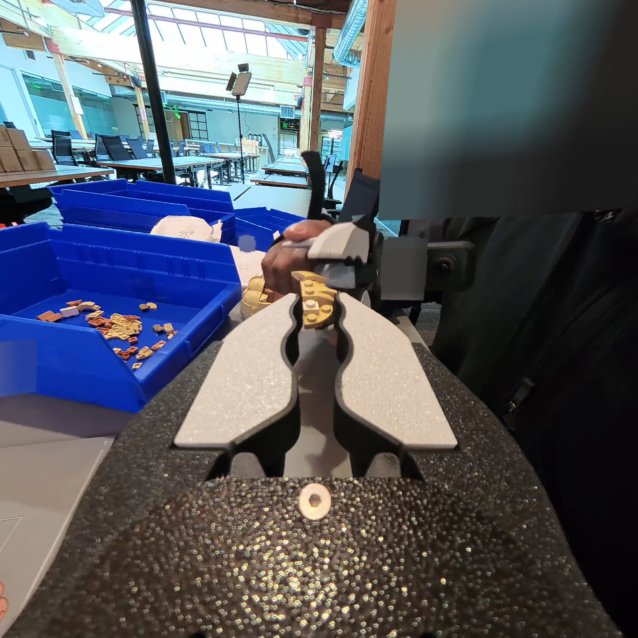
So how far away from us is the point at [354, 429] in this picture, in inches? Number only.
2.7
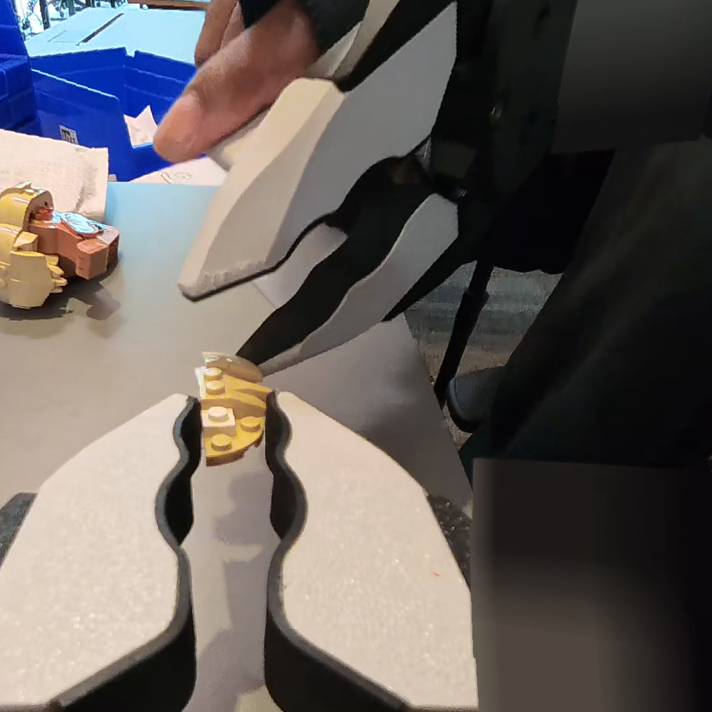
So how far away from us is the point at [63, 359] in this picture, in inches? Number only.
11.2
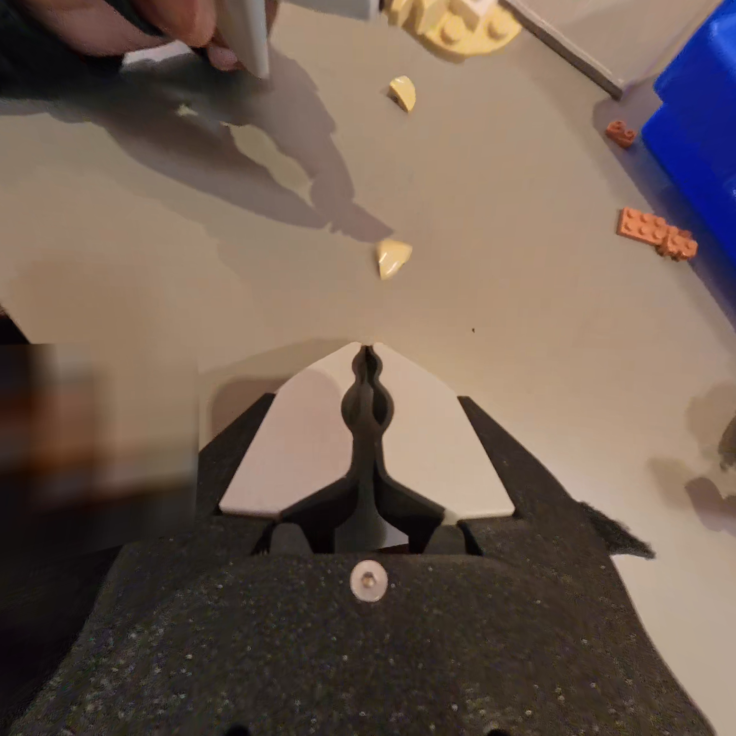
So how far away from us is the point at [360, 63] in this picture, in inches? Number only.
7.0
